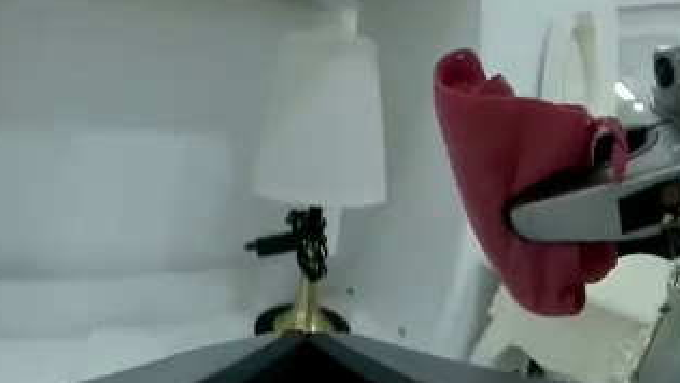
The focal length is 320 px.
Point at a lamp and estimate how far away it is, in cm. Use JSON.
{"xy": [321, 149], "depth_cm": 31.3}
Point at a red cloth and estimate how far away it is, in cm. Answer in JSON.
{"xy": [506, 143], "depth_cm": 14.4}
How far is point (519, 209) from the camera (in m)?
0.14
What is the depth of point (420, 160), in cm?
41.3
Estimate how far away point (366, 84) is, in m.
0.31
